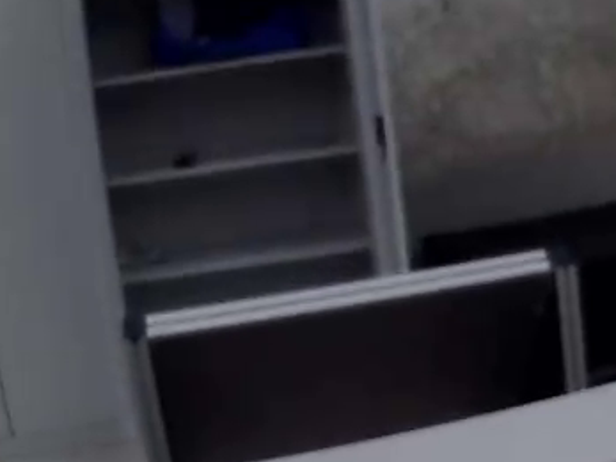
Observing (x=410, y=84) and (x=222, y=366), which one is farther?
(x=410, y=84)

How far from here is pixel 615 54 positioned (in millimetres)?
4051

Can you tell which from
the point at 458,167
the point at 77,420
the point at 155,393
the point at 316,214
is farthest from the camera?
the point at 458,167

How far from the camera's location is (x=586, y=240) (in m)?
3.39

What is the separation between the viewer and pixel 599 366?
3.13 metres

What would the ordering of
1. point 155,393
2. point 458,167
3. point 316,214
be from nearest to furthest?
1. point 155,393
2. point 316,214
3. point 458,167

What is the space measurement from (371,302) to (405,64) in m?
2.46

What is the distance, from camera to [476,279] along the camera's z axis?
1.67 m

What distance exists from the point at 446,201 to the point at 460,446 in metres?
3.03

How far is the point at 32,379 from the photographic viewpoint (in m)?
3.40

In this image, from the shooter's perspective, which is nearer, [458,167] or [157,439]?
[157,439]

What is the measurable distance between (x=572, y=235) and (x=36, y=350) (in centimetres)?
200.9

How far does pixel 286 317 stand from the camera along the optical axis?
164.1 centimetres

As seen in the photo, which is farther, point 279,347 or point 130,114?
point 130,114

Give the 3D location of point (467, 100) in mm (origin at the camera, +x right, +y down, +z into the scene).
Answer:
(662, -541, 4008)

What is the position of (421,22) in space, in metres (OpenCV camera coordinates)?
(0.464, -0.858, 3.944)

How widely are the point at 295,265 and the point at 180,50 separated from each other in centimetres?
91.4

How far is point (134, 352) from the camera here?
5.331 feet

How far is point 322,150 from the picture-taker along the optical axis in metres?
3.62

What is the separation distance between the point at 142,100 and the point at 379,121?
96.3 cm

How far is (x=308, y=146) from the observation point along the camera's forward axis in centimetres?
370.0

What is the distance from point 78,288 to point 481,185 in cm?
172.8

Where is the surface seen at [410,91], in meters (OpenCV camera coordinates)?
(0.420, -0.571, 3.978)
